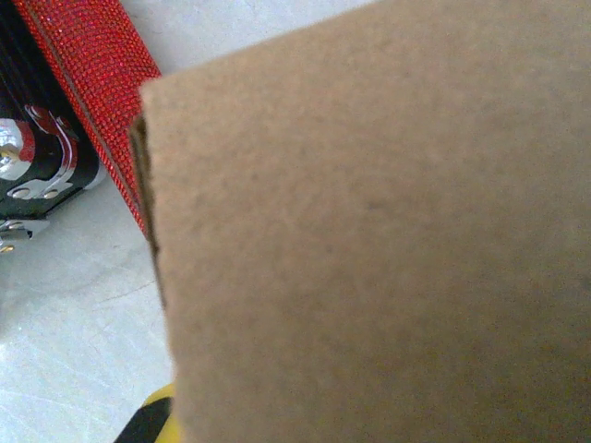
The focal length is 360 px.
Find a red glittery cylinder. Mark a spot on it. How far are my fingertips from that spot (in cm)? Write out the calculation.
Where the fingertips would meet: at (293, 359), depth ~ 9.3 cm
Red glittery cylinder: at (97, 55), depth ~ 14.0 cm
Ahead = object depth - fingertip depth = 14.0 - 9.3 = 4.7 cm
Right of the fingertips ~ -7.6 cm
Down from the fingertips ~ -10.0 cm
Distance = sqrt(ahead**2 + right**2 + down**2) = sqrt(4.7**2 + (-7.6)**2 + (-10.0)**2) = 13.4 cm
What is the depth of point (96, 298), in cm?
18.2
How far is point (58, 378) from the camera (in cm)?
18.5
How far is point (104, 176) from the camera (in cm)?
18.0
